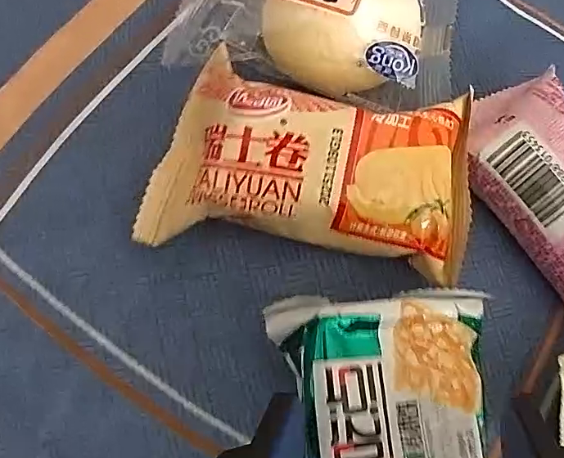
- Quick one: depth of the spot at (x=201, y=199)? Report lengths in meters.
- 0.140 meters.
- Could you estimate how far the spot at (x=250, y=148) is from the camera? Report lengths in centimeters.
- 13.6 centimeters.
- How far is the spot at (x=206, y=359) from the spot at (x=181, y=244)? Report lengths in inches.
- 1.5 inches.
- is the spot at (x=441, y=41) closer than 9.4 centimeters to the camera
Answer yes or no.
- No.
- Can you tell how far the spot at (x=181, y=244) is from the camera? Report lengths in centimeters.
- 16.3 centimeters.
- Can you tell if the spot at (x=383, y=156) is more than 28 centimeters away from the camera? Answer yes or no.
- No.
